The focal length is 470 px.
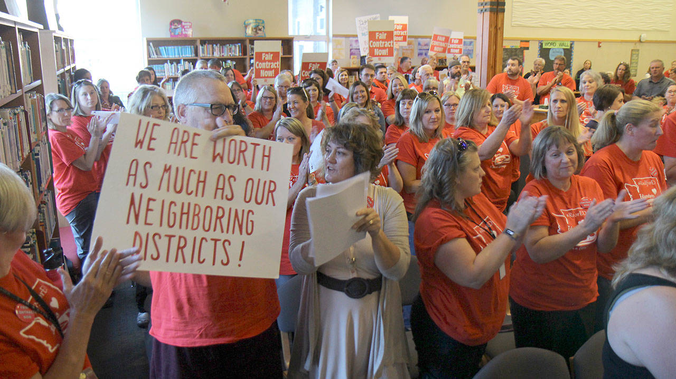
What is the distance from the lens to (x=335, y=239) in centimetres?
133

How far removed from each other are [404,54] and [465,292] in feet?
40.2

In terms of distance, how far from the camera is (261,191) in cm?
133

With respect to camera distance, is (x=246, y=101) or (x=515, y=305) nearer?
(x=515, y=305)

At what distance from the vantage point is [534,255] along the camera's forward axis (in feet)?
6.64

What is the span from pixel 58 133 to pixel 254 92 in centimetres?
397

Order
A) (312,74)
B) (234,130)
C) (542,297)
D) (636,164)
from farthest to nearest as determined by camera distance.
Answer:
(312,74)
(636,164)
(542,297)
(234,130)

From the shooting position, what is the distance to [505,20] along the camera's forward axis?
13.8 m

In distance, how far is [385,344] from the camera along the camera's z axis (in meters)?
1.66

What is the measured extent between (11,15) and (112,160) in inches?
95.4

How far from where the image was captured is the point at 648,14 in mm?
14703

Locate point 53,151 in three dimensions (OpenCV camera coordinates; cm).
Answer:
(-201, -27, 329)

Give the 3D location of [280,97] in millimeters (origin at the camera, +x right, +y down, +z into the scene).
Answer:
(-639, -1012, 5164)

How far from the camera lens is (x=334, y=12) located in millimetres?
12594

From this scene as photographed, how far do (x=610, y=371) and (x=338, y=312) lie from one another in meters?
0.85

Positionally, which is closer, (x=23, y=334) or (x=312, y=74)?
(x=23, y=334)

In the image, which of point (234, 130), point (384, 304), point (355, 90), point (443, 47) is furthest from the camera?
point (443, 47)

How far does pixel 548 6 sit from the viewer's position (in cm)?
1402

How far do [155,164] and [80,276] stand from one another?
2808 millimetres

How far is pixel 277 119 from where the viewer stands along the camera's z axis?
14.6ft

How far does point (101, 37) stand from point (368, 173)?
438 inches

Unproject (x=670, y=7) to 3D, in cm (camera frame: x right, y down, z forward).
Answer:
(1056, -579, 1483)

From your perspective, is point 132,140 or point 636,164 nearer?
point 132,140
